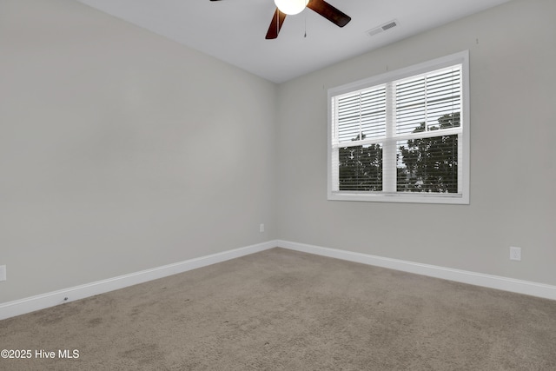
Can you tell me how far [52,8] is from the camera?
229cm

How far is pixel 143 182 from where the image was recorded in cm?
287

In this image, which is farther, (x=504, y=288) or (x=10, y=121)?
(x=504, y=288)

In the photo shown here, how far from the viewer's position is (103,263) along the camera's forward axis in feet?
8.43

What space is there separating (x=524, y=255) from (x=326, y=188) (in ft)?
7.20

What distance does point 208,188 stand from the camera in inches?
137

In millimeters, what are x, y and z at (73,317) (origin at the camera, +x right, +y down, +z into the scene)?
(-1583, 1021, 2055)

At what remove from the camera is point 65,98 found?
2348mm

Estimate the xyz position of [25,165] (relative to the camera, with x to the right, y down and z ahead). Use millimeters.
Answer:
(-2052, -162, 2160)

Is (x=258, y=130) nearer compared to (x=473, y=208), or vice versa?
(x=473, y=208)

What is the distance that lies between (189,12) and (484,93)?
9.86 ft

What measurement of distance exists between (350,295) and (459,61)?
263 centimetres

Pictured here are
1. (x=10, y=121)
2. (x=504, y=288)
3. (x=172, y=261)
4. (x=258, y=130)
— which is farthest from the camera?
(x=258, y=130)

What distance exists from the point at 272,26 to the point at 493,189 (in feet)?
8.48

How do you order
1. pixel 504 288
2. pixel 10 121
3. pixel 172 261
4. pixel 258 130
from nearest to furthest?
pixel 10 121 < pixel 504 288 < pixel 172 261 < pixel 258 130

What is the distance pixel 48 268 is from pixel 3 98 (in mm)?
1405

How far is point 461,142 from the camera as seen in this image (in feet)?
9.07

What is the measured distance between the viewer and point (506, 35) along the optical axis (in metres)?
2.52

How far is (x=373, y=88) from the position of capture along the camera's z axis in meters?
3.45

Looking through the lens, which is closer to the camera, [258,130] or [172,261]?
[172,261]

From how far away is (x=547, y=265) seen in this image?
234 cm

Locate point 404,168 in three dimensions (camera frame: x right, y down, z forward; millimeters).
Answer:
(1521, -199, 3195)

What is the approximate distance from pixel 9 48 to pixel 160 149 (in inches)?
54.2
